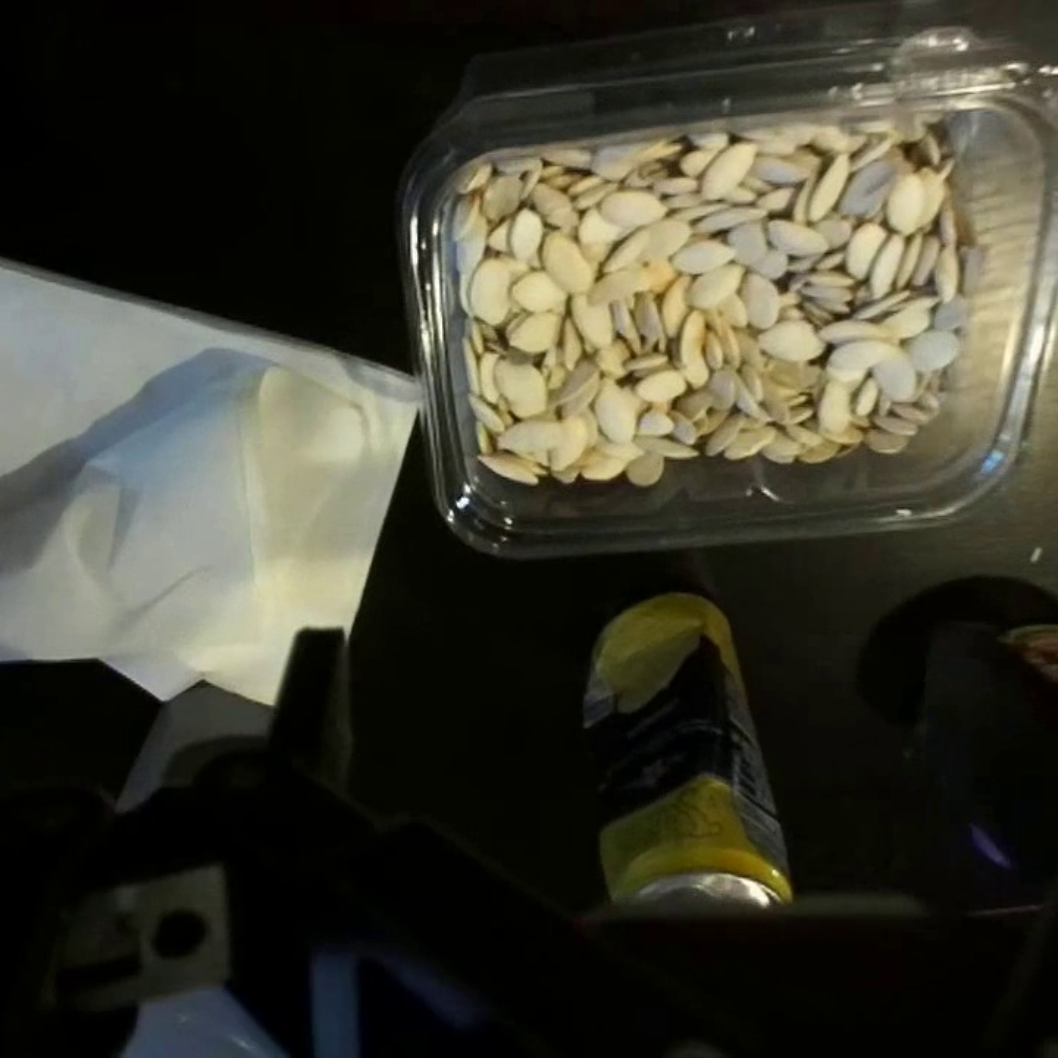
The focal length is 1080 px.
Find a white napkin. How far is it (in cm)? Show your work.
Location: (180, 445)
Endpoints: (91, 657), (184, 311)
Size in pixels = sqrt((184 - 91)**2 + (657 - 311)**2) = 358 px
True size ~ 13.9 cm
Depth = focal length * true size / size in pixels = 1080 * 13.9 / 358 = 41.9 cm
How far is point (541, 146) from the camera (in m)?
0.290
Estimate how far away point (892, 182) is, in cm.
30.1
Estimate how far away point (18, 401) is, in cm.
40.1
